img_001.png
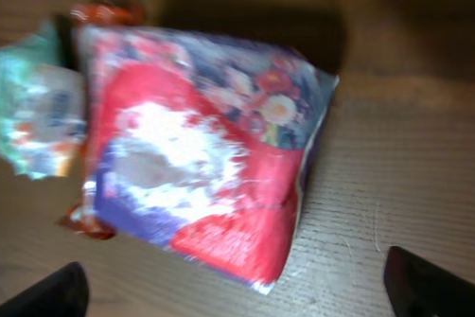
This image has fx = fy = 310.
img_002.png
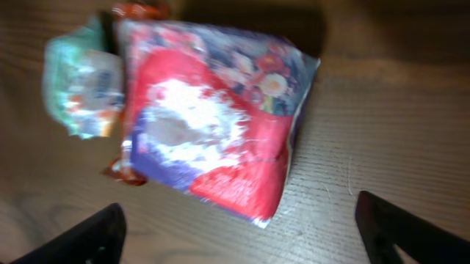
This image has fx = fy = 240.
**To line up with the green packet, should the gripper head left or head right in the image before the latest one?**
left

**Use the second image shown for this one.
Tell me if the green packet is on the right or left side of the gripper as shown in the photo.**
left

